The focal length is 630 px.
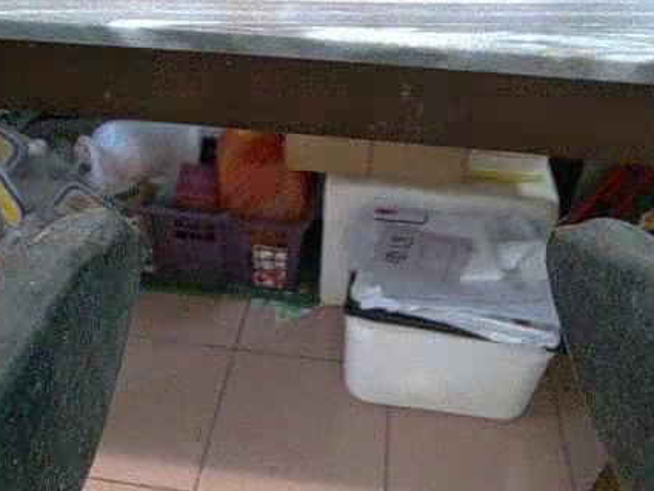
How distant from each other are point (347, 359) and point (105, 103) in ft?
1.952

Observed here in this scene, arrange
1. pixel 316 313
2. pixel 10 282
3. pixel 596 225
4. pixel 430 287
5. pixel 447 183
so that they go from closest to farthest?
pixel 10 282 < pixel 596 225 < pixel 430 287 < pixel 447 183 < pixel 316 313

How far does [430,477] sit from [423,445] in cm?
5.0

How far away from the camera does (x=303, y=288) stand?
117.5 cm

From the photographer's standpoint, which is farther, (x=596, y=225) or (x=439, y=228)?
(x=439, y=228)

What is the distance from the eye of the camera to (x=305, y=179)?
1.080 m

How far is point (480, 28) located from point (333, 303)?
78.5 centimetres

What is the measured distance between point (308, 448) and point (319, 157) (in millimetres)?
443

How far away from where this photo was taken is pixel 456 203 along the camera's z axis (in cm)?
98.4

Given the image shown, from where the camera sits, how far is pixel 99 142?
1.054 meters

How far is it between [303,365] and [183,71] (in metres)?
0.683

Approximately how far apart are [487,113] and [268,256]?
0.711 metres

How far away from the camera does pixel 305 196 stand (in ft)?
3.578

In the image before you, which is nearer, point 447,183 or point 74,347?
point 74,347

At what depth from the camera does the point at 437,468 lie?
3.078 ft

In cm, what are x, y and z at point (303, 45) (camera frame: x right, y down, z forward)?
(-1.6, -13.3, 40.9)

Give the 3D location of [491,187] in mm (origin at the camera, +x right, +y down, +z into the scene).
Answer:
(259, -95, 1003)

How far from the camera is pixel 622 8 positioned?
0.461 m

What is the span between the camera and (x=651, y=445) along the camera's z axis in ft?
0.257

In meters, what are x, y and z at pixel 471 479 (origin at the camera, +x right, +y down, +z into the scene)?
(0.205, 0.332, 0.928)

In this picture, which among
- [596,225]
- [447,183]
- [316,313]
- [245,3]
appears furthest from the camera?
[316,313]

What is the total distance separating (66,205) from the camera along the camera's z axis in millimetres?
1023

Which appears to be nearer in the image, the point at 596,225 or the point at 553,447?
the point at 596,225
